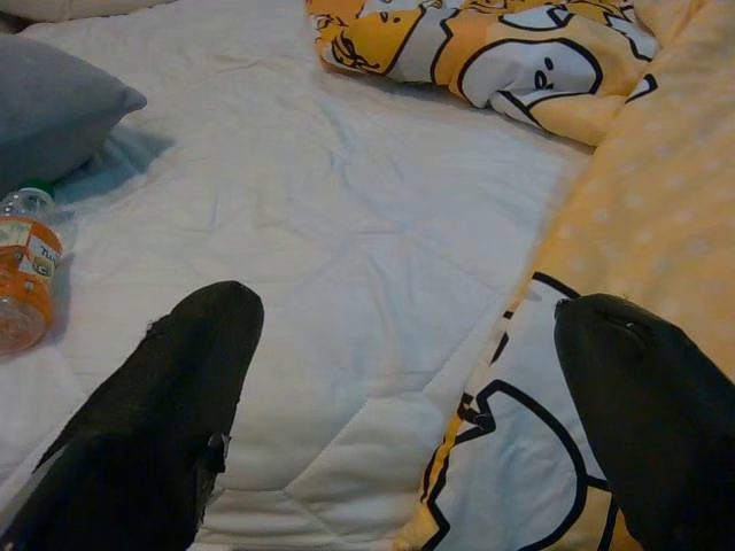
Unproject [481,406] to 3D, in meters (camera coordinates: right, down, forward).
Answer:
(0.065, 0.076, 0.272)

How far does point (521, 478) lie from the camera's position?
270mm

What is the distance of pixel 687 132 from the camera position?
323 millimetres

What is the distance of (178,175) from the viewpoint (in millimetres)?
487

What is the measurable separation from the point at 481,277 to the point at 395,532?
173 mm

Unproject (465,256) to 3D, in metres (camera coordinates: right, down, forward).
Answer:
(0.070, -0.014, 0.343)

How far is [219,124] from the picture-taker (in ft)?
1.829

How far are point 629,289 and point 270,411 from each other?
0.231 meters

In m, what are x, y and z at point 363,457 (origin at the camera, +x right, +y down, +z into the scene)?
(-0.004, 0.111, 0.288)

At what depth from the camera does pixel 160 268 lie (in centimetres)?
38.3

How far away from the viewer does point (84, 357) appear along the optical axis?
33.0 cm

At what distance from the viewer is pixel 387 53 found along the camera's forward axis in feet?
1.654

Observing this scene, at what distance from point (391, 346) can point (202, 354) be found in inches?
9.56

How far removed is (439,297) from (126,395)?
27.4 centimetres

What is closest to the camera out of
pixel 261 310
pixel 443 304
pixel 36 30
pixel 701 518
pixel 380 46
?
pixel 701 518

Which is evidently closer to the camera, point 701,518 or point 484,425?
point 701,518

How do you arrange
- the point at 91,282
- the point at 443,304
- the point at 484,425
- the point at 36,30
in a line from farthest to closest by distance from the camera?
the point at 36,30 > the point at 91,282 > the point at 443,304 > the point at 484,425

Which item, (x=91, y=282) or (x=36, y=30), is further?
(x=36, y=30)

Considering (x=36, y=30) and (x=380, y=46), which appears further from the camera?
(x=36, y=30)

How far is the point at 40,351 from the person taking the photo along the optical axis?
0.334m

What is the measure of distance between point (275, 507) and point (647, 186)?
31.8cm

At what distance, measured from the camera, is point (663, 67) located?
36.8cm

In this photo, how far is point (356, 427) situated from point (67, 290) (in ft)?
0.850
